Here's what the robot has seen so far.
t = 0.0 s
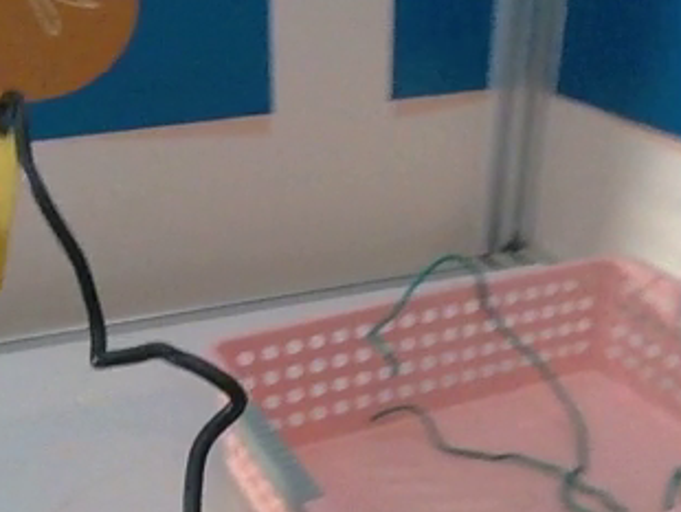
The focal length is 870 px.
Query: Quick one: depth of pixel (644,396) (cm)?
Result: 55.9
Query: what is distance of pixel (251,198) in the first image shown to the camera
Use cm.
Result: 76.1
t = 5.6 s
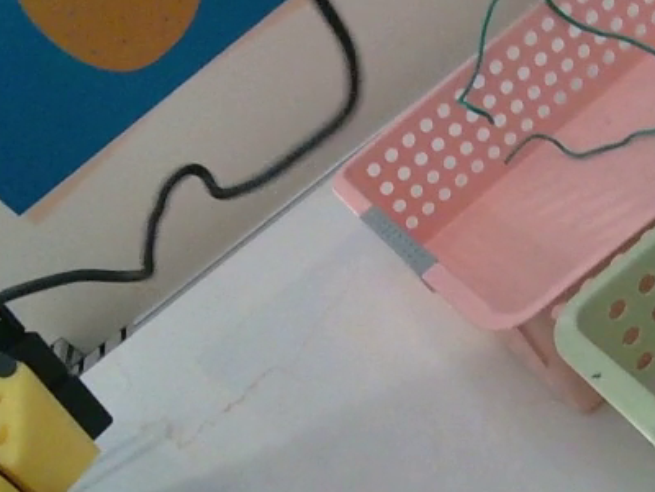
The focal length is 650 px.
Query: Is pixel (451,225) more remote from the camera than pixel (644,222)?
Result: Yep
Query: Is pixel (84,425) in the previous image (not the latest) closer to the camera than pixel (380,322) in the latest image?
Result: Nope
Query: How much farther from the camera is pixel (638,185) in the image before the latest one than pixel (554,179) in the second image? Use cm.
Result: 30.4
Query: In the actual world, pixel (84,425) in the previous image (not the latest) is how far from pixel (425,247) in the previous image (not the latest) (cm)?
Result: 41.9
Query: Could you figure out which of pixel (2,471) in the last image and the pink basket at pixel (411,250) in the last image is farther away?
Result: pink basket at pixel (411,250) in the last image
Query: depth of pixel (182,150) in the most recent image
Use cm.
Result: 67.9
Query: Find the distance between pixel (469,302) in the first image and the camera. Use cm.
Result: 53.2
